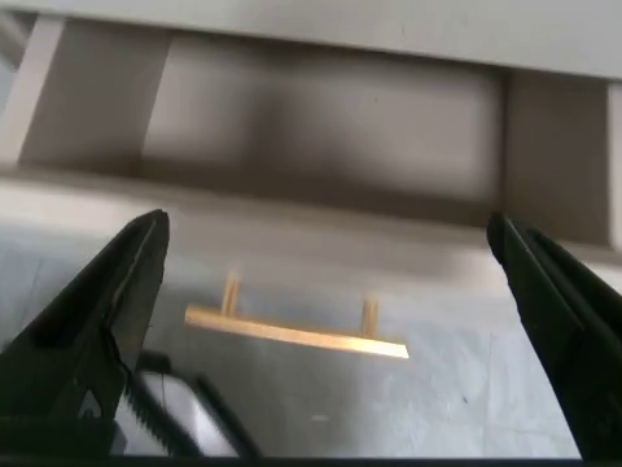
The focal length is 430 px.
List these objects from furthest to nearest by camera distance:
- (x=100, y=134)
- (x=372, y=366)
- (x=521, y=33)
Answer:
(x=372, y=366), (x=100, y=134), (x=521, y=33)

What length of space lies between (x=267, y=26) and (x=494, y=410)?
65.8 centimetres

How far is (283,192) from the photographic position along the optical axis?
14.83 inches

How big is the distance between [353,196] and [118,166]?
19.7 cm

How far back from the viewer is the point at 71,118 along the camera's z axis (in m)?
0.269

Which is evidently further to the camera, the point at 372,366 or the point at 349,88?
the point at 372,366

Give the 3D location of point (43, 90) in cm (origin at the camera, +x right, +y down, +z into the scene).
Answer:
(-15.5, -8.3, 24.0)

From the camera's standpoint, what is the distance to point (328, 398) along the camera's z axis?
656 millimetres

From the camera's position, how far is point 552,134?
0.296m

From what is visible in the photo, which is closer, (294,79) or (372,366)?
(294,79)

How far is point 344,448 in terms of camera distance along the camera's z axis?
63.9 centimetres

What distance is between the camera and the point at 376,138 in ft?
1.244

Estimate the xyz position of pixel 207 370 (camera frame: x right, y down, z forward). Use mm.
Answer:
(-164, 217, 669)

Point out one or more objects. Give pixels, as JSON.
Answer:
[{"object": "gold handle", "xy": [296, 334]}]

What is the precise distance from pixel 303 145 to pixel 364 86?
0.258ft

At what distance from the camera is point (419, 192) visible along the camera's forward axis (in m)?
0.375

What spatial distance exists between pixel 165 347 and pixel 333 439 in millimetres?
302

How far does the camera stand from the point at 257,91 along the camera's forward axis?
15.23 inches
